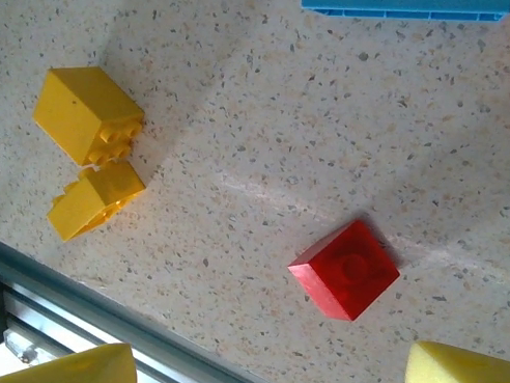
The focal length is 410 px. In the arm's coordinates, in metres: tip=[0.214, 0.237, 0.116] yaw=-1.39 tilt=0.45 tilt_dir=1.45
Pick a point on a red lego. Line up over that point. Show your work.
Red lego: pixel (346, 269)
Where the gripper would land: (363, 221)
Error right in the picture ≈ -0.003 m
Error up in the picture ≈ -0.018 m
Picture right, in the arm's axes = (cos(yaw), sin(yaw)) = (cos(-1.39), sin(-1.39)) = (0.180, -0.984)
Picture up, in the arm's axes = (-sin(yaw), cos(yaw)) = (0.984, 0.180)
Move = error right × picture right + error up × picture up = -0.003 × (0.180, -0.984) + (-0.018) × (0.984, 0.180) = (-0.018, 0.000) m
New position = tip + move = (0.214, 0.237) + (-0.018, 0.000) = (0.196, 0.237) m
Distance to move = √((-0.018)² + 0.000²) = 0.018 m
Lined up before moving (within 0.02 m)? 0.018 < 0.02, so yes
